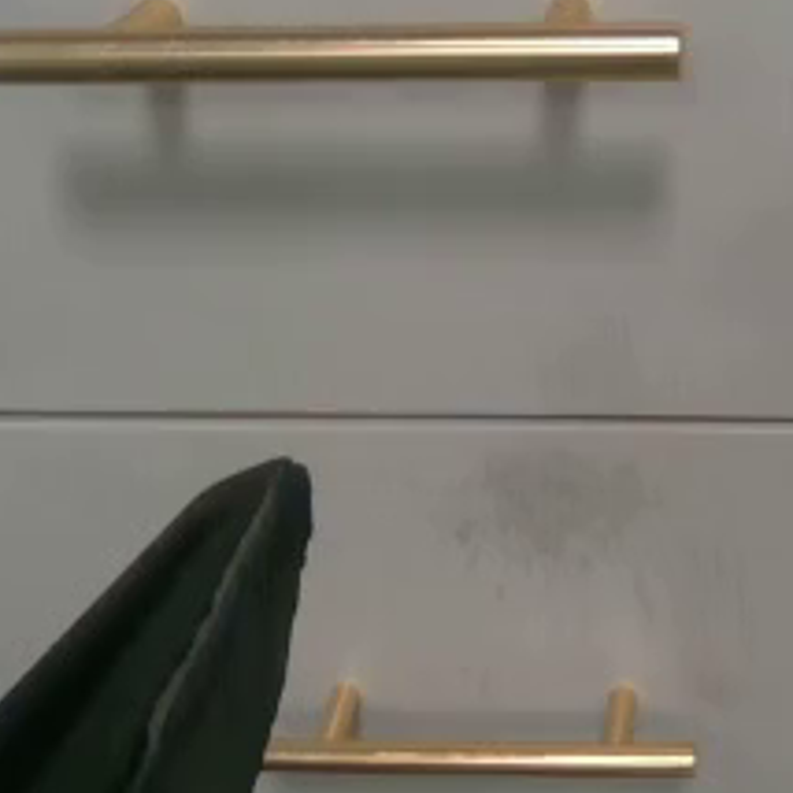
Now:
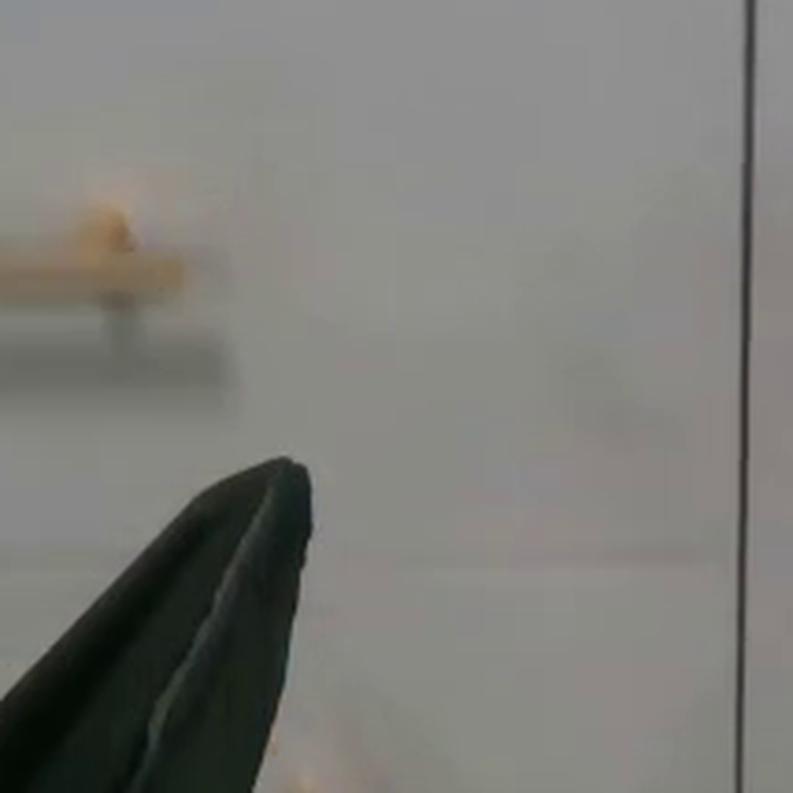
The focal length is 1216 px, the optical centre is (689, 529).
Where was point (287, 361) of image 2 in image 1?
[732, 171]
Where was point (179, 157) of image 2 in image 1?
out of view
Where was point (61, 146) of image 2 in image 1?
out of view
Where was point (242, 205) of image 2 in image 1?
out of view
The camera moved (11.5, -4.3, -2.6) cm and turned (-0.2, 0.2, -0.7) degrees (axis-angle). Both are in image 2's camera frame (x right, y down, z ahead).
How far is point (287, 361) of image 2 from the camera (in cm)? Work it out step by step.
Same point in image 1: (732, 171)
Lens distortion: small
Corrected for the turn = (732, 171) rotated by (0.2, -0.2, 0.7) degrees = (732, 167)
Shift in x = 732 - 287 = 445 px
Pixels from centre = 732 - 689 = 43 px
Depth = (focal length × move right - pixels from centre × move ahead) / shift = (1216 × 11.5 - 43 × (-2.6)) / 445 = (13984 - (-111.8)) / 445 = 14095.8 / 445 = 31.7 cm
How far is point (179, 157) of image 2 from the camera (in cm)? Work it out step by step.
Same point in image 1: out of view, so can't triangulate
Estimated depth ≈ 27.7 cm
